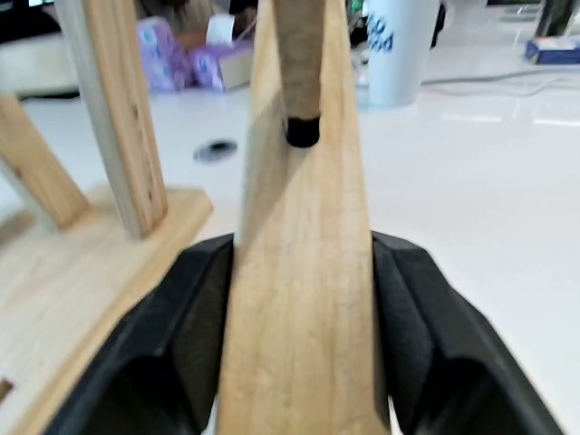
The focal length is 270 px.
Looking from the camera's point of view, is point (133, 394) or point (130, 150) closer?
point (133, 394)

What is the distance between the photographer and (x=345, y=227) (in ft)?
0.277

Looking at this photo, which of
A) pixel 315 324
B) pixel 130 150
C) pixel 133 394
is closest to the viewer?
pixel 133 394

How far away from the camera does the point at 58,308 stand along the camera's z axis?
0.579 feet

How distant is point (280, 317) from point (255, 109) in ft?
0.244

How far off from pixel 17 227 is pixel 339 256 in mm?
314

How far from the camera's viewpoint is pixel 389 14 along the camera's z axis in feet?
1.042

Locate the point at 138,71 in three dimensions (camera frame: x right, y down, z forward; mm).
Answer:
(-95, -98, 168)

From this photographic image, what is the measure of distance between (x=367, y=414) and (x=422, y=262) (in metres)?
0.039

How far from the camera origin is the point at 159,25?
21.07 inches

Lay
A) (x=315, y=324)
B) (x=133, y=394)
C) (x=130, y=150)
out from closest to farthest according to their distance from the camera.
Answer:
(x=133, y=394), (x=315, y=324), (x=130, y=150)

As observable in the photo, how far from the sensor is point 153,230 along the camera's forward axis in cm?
21.8

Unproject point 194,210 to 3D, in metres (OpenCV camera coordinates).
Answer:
(-0.084, -0.017, 0.232)

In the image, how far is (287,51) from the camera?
0.064m

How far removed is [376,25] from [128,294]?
39.0 cm

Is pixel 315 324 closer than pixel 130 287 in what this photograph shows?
Yes

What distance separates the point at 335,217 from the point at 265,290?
31mm

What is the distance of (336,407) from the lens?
2.61 inches

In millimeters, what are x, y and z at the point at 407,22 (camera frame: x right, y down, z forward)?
(130, -240, 316)

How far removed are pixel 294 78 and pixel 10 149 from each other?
234 mm

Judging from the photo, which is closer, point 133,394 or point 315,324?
point 133,394

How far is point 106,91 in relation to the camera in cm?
15.0

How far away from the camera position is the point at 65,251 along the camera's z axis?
21.6 centimetres
